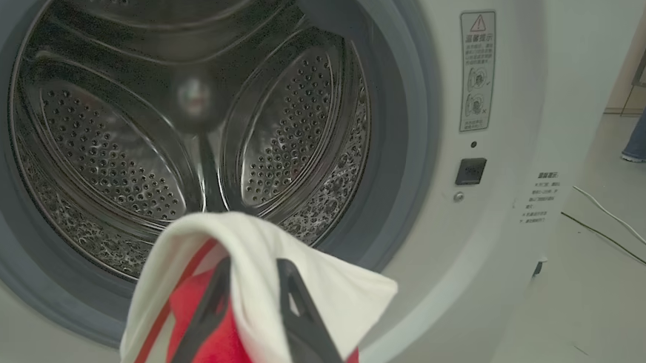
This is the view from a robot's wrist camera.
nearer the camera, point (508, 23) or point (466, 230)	point (508, 23)
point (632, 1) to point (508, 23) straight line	81 millimeters
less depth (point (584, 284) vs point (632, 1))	point (632, 1)
